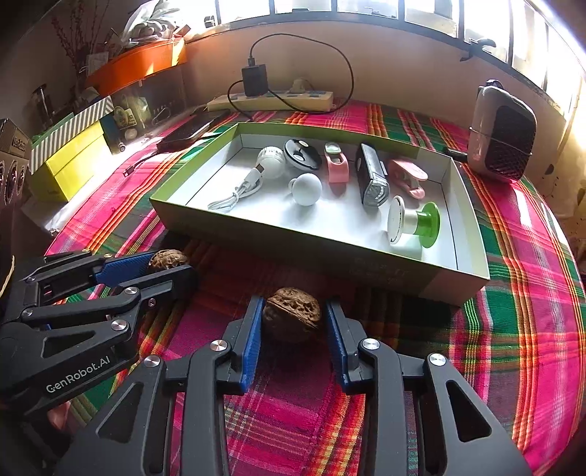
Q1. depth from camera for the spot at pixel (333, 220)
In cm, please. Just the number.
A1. 17.1

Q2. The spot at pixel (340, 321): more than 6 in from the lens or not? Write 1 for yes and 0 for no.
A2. 0

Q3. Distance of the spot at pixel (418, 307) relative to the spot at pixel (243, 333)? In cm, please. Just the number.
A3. 10.6

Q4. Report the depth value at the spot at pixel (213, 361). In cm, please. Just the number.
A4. 6.9

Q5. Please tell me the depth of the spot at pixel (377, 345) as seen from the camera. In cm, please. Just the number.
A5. 7.7

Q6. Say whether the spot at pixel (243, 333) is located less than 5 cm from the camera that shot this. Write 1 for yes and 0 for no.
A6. 0

